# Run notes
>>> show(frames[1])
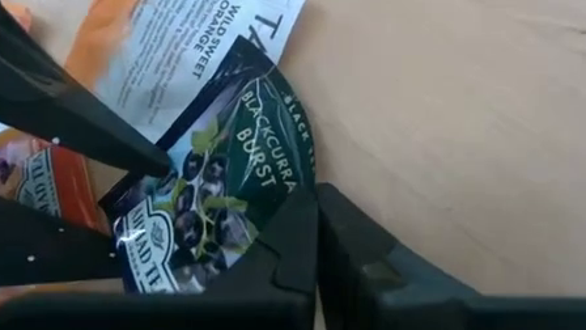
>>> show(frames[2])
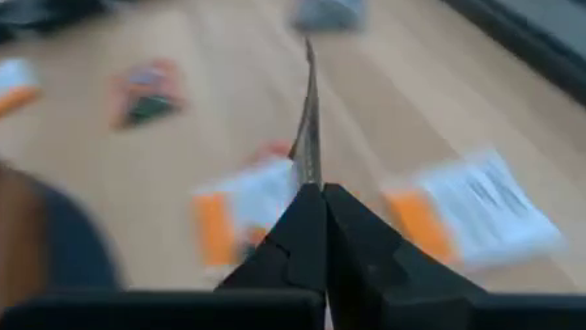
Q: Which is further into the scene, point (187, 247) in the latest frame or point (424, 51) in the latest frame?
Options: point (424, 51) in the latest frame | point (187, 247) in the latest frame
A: point (424, 51) in the latest frame
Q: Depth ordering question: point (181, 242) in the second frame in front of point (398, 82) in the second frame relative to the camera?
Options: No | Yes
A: Yes
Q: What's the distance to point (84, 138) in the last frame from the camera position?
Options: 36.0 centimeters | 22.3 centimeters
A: 36.0 centimeters
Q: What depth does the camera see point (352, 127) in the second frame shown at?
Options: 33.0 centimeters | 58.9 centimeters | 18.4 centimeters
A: 33.0 centimeters
